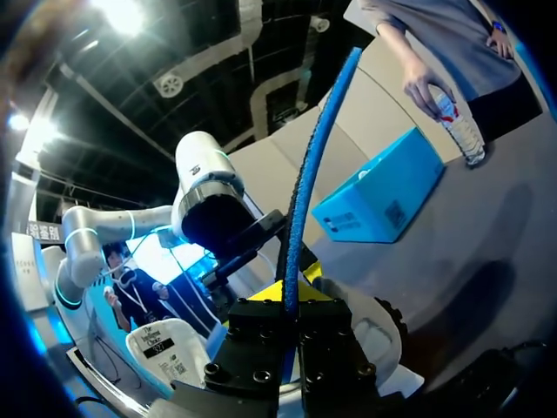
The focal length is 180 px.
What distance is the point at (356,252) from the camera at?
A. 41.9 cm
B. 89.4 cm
A.
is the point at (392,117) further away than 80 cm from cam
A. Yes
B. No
A.
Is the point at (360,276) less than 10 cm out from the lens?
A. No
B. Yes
A.
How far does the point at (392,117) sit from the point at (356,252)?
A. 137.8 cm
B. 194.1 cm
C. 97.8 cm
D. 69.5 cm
B.
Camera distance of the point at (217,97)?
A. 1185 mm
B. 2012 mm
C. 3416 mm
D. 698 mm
C.
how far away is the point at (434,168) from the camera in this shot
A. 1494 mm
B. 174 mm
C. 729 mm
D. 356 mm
D.
